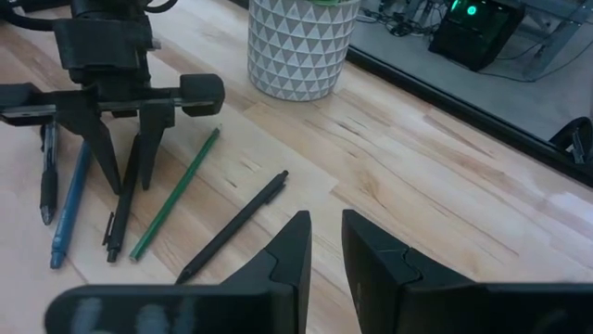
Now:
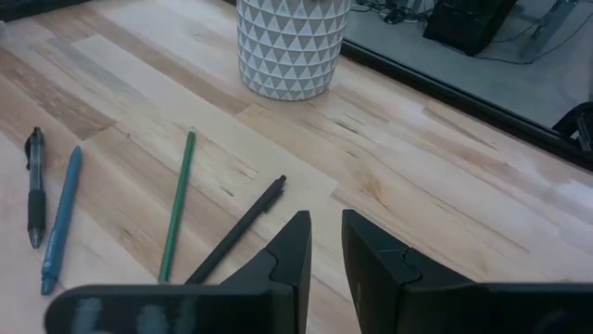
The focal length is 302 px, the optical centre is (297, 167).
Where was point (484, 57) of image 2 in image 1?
[487, 73]
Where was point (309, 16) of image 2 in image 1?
[317, 20]
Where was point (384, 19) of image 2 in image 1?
[390, 31]
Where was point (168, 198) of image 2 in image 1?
[174, 185]
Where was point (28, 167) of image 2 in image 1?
[42, 149]
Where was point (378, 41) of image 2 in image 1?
[384, 52]
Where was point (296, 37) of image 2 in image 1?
[304, 40]
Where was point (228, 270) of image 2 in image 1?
[229, 255]
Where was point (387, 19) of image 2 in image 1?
[394, 31]
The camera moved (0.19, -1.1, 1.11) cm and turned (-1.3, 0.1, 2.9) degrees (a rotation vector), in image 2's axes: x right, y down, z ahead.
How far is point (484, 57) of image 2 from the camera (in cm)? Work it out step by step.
Same point in image 1: (487, 73)
Lens distortion: small
Corrected for the turn = (487, 73) rotated by (1.3, -0.1, -2.9) degrees = (483, 56)
Parallax in x = 483 − 484 = -1 px, too small to triangulate
Depth ≈ 248.8 cm
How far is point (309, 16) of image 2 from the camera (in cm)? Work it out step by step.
Same point in image 1: (317, 20)
Lens distortion: small
Corrected for the turn = (317, 20) rotated by (1.3, -0.1, -2.9) degrees = (309, 11)
Parallax in y = 11 − 16 = -5 px, too small to triangulate
Depth ≈ 30.7 cm
